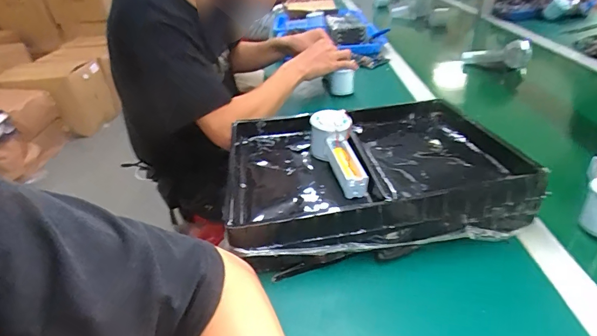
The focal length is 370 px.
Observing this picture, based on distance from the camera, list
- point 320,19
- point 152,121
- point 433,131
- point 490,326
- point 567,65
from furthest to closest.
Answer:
point 320,19
point 567,65
point 152,121
point 433,131
point 490,326

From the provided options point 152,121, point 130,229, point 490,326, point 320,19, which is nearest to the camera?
point 130,229

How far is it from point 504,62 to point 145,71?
0.901 meters

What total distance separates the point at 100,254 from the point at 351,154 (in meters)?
0.334

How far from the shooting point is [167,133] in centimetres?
89.6

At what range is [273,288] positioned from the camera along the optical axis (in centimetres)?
40.9

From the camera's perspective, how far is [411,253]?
1.432 feet

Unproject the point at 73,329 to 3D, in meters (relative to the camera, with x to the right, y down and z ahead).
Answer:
(-0.143, 0.103, 0.238)

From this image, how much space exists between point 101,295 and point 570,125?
1.460 m

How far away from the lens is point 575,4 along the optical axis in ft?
4.384

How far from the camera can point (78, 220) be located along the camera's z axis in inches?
10.13

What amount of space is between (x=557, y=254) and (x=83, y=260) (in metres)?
0.483

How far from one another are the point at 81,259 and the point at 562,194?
164.2cm

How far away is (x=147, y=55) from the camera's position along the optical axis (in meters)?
0.792

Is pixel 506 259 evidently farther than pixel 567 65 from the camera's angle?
No

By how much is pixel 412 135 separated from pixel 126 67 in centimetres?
63.3

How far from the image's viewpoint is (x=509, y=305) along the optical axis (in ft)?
1.242

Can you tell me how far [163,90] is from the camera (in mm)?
828

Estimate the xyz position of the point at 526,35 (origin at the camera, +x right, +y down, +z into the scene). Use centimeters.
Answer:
(82.8, -48.1, 136.2)

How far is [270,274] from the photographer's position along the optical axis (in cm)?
43.2

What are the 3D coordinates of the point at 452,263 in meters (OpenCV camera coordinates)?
(0.171, 0.106, 0.416)

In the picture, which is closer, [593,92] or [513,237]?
[513,237]

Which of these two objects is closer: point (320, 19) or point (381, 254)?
point (381, 254)
